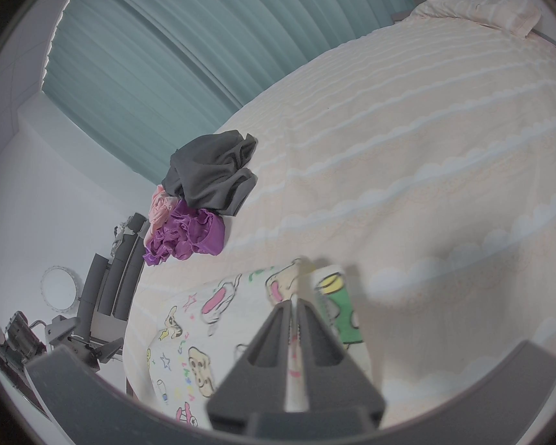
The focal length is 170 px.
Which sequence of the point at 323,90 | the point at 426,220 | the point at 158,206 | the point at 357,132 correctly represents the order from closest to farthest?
the point at 426,220, the point at 357,132, the point at 323,90, the point at 158,206

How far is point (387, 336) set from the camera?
0.276 ft

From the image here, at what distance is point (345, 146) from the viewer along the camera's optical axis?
0.632ft

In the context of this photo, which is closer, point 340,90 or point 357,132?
point 357,132

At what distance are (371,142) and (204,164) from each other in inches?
10.22

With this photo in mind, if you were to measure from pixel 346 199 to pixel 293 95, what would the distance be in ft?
1.580

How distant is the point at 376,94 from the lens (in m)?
0.205

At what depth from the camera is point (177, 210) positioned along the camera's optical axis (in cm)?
33.3

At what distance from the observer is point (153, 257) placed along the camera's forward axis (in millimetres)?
417

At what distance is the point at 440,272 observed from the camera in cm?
7.9

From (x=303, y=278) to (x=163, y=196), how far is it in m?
0.465

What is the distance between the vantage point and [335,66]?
1.308ft

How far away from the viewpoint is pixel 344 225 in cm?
14.6

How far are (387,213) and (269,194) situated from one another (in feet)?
0.539

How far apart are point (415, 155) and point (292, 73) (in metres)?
0.957

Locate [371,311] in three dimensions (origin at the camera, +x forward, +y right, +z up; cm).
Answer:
(10.0, 6.5, -6.3)

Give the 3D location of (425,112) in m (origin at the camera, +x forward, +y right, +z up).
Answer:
(0.132, 0.178, 0.134)

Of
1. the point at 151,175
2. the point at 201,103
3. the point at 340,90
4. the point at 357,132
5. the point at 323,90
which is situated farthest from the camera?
the point at 151,175

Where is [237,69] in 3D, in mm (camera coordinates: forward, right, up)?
(938, -321, 1114)

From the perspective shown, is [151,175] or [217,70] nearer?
[217,70]

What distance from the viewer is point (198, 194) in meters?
0.265

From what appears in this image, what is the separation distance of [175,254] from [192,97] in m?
1.421

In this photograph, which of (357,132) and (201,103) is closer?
(357,132)
